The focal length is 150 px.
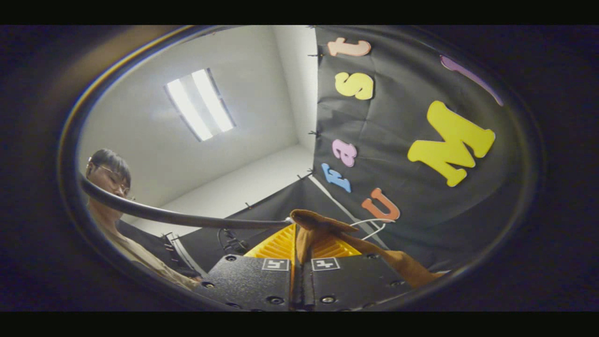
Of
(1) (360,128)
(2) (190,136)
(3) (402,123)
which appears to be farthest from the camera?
(2) (190,136)

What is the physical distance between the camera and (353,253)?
0.083 m

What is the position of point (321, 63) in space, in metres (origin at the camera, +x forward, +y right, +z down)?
(0.604, 0.116, -0.677)

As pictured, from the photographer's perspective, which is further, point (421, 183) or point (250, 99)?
point (250, 99)

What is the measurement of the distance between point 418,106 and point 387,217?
0.831 meters

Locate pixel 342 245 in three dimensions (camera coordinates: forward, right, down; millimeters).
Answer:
(96, 31, 63)

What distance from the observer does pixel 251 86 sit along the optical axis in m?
1.213

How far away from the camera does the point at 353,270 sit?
59 millimetres

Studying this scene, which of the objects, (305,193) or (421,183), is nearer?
(421,183)

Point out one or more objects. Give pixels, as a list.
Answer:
- rail (187,218)

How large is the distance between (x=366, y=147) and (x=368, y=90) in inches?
13.63

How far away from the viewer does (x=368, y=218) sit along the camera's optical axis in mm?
1076

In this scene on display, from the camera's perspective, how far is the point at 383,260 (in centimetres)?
6.3

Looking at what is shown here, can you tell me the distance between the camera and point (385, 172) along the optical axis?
712 mm

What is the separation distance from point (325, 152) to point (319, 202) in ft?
1.714

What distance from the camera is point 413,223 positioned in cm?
66.4

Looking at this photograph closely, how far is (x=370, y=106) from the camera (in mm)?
563

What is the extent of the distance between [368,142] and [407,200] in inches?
16.64
